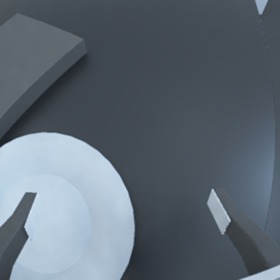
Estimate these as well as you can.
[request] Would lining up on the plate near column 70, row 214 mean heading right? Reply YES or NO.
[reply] NO
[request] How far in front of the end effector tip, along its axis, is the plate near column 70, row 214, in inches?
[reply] The plate near column 70, row 214 is 1 inch ahead.
